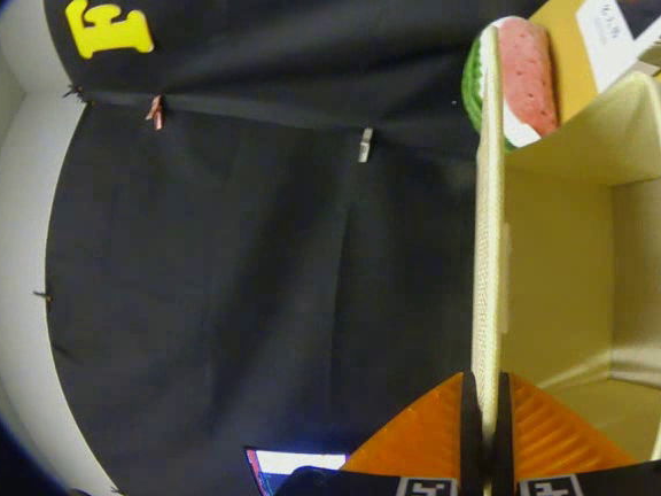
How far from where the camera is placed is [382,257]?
3.509 ft

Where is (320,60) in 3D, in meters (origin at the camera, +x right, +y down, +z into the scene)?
(-0.069, -0.539, 0.874)

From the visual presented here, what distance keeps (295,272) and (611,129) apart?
0.950 metres

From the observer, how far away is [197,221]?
110.6cm

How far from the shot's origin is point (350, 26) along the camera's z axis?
74.6cm

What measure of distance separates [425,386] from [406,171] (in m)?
0.732

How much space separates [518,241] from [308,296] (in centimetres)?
82.1

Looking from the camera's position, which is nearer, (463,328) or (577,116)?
(577,116)

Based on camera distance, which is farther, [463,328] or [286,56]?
[463,328]

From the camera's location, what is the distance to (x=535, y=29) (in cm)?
45.5

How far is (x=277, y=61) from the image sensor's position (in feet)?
2.937

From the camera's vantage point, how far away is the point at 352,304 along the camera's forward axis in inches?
41.81

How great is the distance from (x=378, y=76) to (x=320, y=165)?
0.342 m

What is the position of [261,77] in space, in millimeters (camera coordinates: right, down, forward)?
(-240, -523, 963)

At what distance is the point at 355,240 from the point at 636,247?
82.9 cm

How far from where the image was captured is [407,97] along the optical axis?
37.66 inches

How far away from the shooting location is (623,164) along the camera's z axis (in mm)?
249

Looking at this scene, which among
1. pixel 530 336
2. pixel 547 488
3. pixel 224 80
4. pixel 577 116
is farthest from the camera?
pixel 224 80

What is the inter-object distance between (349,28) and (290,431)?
1.240 m

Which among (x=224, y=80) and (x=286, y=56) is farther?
(x=224, y=80)

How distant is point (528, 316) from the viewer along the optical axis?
30.0 centimetres

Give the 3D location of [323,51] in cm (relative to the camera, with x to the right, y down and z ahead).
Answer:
(-6.6, -55.2, 84.1)

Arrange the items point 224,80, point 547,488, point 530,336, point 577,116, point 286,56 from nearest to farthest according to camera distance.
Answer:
point 547,488, point 577,116, point 530,336, point 286,56, point 224,80
